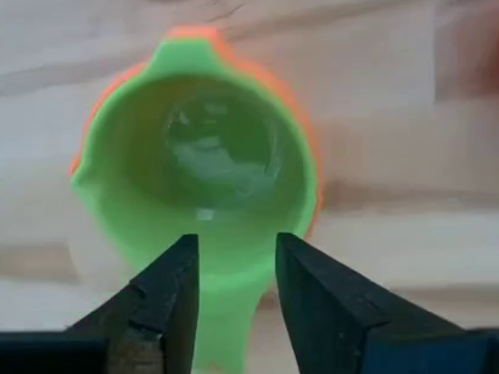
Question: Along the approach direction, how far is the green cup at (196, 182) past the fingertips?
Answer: Roughly 7.0 cm.

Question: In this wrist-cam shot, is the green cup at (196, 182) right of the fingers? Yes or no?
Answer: no

